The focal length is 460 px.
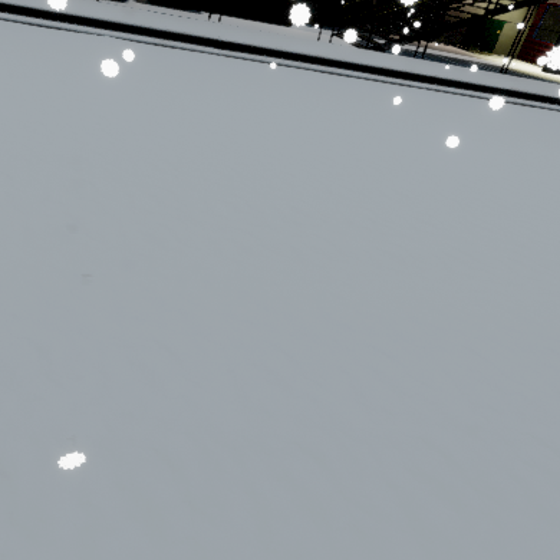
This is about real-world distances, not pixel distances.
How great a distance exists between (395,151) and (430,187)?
1142 mm

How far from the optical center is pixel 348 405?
2.44m

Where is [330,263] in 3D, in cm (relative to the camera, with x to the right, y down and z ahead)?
(38, -14, 353)

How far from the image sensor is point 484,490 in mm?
2235

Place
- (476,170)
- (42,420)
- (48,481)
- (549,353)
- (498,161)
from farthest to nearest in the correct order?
(498,161) → (476,170) → (549,353) → (42,420) → (48,481)

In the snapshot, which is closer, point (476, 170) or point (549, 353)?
point (549, 353)

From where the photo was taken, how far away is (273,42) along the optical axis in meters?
10.8

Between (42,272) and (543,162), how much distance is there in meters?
7.46

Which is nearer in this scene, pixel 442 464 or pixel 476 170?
pixel 442 464

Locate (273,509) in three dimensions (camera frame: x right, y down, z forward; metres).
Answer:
(-0.03, 0.90, 1.92)

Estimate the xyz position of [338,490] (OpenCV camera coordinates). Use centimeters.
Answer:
(24, 88, 205)

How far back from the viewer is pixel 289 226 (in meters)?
3.88

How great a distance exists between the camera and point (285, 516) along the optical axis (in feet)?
6.27

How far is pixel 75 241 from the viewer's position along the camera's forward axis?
304 centimetres

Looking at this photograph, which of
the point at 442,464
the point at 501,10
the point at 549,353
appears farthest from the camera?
the point at 501,10

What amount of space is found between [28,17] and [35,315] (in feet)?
29.3

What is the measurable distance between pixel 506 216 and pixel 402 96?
18.2 feet

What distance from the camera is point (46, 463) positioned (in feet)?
6.07

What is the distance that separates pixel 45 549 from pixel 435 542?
4.86 feet

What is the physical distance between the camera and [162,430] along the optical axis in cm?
210

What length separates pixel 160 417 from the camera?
2143 mm

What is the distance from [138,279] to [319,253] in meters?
1.43

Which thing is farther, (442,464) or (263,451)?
(442,464)
